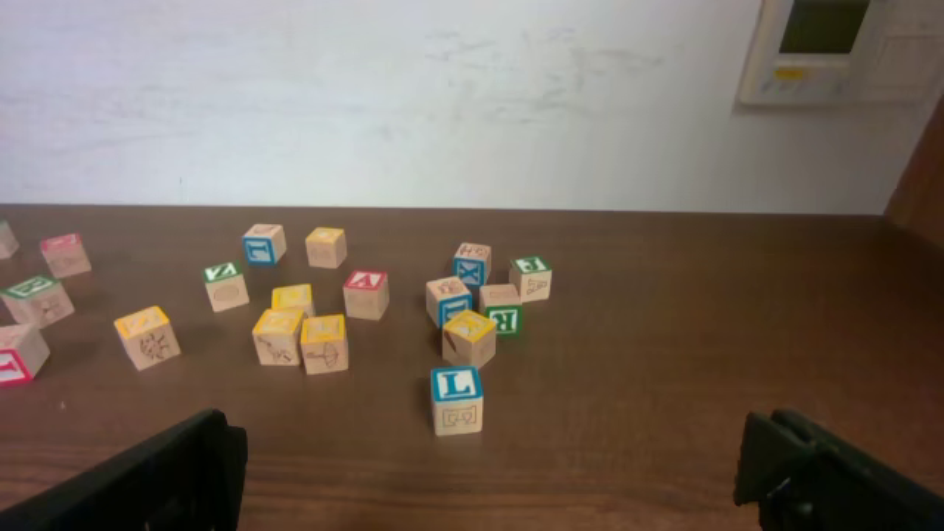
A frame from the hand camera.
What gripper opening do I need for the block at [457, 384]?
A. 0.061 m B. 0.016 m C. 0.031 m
C.
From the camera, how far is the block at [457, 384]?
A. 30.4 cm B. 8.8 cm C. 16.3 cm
A.
